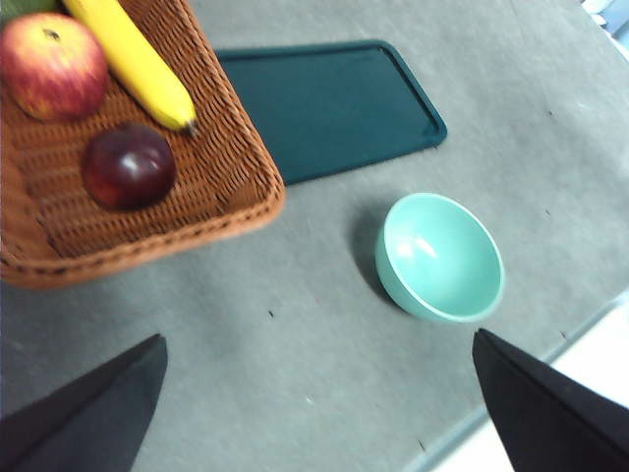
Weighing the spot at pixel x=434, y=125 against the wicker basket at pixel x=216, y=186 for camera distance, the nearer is the wicker basket at pixel x=216, y=186.
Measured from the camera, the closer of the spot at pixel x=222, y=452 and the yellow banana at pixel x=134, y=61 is the spot at pixel x=222, y=452.
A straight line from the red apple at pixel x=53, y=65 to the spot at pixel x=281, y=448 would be 12 in long.
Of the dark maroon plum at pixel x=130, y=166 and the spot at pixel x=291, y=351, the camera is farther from the spot at pixel x=291, y=351.
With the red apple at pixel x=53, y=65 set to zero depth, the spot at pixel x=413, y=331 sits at 4 in.
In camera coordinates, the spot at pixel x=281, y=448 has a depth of 13 in.
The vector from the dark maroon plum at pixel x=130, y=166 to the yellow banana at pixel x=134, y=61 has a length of 5 in.
